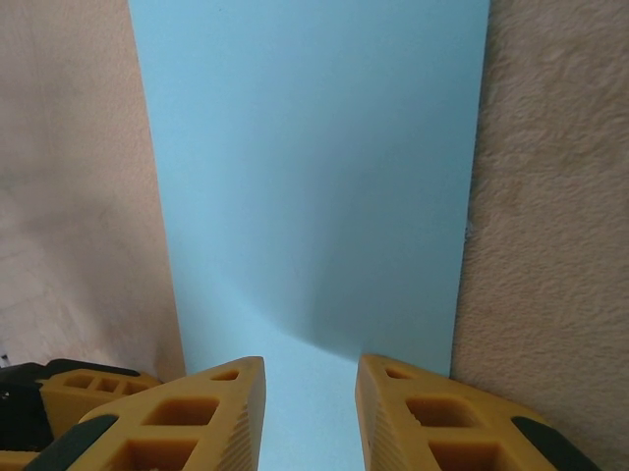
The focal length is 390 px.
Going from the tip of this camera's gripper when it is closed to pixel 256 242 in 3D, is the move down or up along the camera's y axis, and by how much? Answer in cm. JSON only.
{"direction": "up", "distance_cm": 3.1}

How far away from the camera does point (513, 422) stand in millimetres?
62

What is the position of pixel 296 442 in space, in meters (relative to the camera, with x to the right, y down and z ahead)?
(-0.005, 0.066, 0.121)

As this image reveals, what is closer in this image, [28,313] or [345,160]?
[345,160]

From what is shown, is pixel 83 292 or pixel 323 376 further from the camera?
pixel 83 292

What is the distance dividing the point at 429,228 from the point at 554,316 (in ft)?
0.08

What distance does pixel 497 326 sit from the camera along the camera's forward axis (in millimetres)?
68

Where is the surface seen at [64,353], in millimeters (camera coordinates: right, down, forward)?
(-191, 93, 296)

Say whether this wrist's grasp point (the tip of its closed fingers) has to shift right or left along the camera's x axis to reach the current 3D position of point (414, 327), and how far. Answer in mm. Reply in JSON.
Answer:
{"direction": "right", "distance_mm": 20}

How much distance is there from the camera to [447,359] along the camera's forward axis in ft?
0.25

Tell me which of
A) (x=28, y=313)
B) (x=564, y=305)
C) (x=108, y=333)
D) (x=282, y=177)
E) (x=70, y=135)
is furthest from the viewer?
(x=28, y=313)

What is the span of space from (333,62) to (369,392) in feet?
0.22

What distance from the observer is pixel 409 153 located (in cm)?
6.9

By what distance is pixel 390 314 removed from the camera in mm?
82

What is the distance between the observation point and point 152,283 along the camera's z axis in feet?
0.51

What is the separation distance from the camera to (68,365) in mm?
174

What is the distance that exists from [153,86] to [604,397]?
0.13m

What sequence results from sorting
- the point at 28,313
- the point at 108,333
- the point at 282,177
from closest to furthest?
the point at 282,177, the point at 108,333, the point at 28,313

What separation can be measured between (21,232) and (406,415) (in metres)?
0.30

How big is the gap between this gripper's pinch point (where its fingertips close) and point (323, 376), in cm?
1.0

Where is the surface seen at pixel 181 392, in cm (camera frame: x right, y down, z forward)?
(-2.5, 3.0, 7.2)

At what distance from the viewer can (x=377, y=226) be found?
0.254 ft

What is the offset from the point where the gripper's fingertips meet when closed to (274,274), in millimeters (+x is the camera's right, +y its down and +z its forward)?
(-11, -23, 9)

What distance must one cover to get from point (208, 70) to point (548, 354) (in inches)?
3.72

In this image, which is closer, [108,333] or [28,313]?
[108,333]

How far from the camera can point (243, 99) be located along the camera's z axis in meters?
0.09

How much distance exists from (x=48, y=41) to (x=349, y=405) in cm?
17.1
